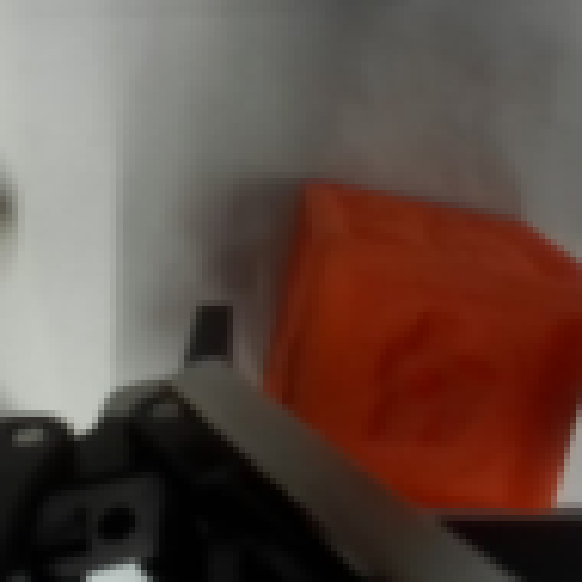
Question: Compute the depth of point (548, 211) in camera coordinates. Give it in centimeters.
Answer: 16.7

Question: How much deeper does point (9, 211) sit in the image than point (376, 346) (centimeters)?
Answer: 4.0

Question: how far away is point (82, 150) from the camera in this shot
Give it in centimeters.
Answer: 16.0

